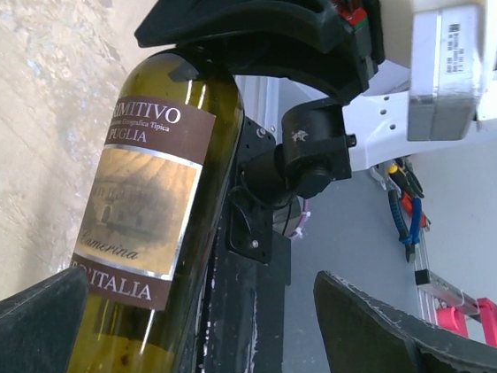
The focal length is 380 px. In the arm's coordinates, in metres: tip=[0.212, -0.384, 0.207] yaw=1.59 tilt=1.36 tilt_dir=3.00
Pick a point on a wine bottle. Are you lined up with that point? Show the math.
Wine bottle: at (147, 232)
Where the gripper would land if lowered straight down: (144, 298)
Offset right in the image: about -0.007 m
Offset up in the image: about 0.028 m
Image right, in the arm's axes = (cos(yaw), sin(yaw)) = (cos(1.59), sin(1.59)) = (-0.019, 1.000)
Image up, in the arm's axes = (-sin(yaw), cos(yaw)) = (-1.000, -0.019)
Move = offset right * image right + offset up * image up = -0.007 * (-0.019, 1.000) + 0.028 * (-1.000, -0.019) = (-0.028, -0.008) m
New position = tip + move = (0.212, -0.384) + (-0.028, -0.008) = (0.184, -0.392) m
Length of the move = sqrt((-0.028)^2 + (-0.008)^2) = 0.029 m
Lined up (within 0.02 m)? 0.029 >= 0.02, so no
